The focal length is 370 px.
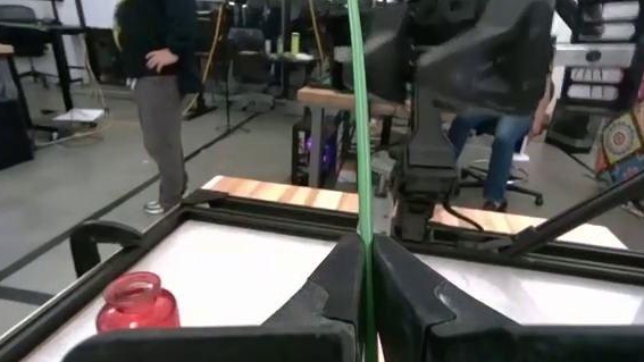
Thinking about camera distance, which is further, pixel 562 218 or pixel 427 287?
pixel 562 218

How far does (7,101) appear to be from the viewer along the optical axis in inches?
108.61

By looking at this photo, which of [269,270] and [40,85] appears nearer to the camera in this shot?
[269,270]

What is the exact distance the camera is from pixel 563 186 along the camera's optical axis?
2832 mm

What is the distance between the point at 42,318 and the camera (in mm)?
373

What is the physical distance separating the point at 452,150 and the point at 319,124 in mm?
1437

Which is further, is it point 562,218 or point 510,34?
point 562,218

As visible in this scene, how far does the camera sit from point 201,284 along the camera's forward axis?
455mm

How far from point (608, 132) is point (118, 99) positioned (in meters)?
5.300

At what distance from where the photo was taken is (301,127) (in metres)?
2.526

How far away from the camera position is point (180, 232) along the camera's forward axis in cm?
56.2

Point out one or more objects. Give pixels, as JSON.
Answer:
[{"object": "thin green stem", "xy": [364, 151]}]

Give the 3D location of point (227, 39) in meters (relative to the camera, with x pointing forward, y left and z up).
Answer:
(4.092, 1.033, 1.559)

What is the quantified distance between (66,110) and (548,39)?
451.9 centimetres

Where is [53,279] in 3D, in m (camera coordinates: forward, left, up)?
(1.722, 1.246, -0.460)

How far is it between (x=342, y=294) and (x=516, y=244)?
1.697 feet

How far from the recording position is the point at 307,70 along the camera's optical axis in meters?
4.163

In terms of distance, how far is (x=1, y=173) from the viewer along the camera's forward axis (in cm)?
274.7
